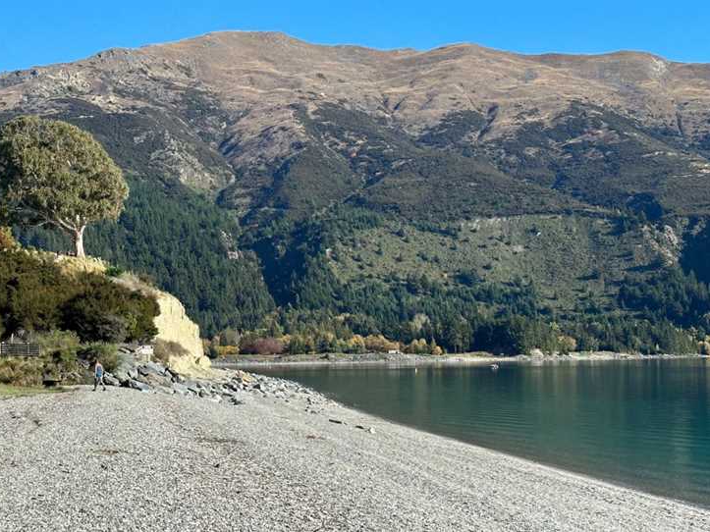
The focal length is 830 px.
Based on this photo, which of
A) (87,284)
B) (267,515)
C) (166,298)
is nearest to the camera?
(267,515)

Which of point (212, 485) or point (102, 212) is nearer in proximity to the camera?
point (212, 485)

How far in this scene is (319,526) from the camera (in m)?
19.7

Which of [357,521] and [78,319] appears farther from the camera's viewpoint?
[78,319]

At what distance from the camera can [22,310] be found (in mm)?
55926

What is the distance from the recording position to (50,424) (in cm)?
3203

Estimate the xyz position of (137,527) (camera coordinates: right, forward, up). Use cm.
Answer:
(-472, 1803, -569)

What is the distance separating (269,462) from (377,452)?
931 cm

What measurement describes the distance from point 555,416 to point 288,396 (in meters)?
24.2

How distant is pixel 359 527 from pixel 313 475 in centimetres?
629

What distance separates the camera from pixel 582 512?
1067 inches

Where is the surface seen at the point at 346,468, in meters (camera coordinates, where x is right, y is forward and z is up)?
(-0.31, 28.58, -6.96)

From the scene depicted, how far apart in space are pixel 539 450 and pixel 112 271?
1557 inches

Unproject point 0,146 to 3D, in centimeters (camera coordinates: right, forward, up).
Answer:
(-3332, 7760, 1121)

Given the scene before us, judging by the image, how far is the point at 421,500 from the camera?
2466cm

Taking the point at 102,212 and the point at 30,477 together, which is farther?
the point at 102,212

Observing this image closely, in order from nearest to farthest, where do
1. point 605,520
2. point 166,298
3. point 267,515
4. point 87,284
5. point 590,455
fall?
point 267,515 → point 605,520 → point 590,455 → point 87,284 → point 166,298

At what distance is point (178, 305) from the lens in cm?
7803

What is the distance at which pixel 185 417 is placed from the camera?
3815 cm

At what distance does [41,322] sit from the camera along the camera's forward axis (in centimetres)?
5676

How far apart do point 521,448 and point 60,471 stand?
115 ft

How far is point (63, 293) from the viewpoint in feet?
194

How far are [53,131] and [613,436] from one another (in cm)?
5613
